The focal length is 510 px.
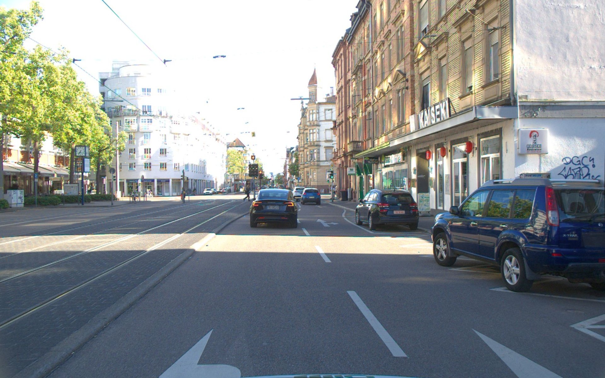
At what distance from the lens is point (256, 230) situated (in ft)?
60.1

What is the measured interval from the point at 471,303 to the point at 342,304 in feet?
6.04

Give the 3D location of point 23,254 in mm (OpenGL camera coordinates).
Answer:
(-6673, -1528, -11961)

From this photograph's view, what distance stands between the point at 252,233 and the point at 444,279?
360 inches

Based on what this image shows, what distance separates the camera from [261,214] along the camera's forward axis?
18713 millimetres

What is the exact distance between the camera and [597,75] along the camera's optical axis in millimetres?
17099

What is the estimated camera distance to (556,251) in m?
7.20

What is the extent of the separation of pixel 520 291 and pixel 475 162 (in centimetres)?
1300

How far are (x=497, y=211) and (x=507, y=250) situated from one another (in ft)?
3.20

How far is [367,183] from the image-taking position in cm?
4400

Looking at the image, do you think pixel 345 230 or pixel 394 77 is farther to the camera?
pixel 394 77

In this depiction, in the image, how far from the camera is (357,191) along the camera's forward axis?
49.2 meters

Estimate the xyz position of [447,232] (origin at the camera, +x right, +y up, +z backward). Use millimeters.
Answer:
(2897, -929, -10525)

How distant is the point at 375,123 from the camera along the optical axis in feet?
133

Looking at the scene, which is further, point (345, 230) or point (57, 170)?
point (57, 170)

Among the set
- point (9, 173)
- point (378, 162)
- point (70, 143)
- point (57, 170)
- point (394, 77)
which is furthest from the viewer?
point (57, 170)

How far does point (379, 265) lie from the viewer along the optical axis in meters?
10.4

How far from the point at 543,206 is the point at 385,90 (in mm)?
29898

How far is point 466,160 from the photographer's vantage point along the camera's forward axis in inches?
836

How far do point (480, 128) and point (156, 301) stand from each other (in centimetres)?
1583

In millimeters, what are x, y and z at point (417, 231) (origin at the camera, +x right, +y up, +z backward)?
(4033, -1568, -18568)

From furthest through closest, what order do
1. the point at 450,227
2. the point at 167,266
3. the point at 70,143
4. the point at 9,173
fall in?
the point at 70,143, the point at 9,173, the point at 450,227, the point at 167,266

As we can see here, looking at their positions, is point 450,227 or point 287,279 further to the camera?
point 450,227
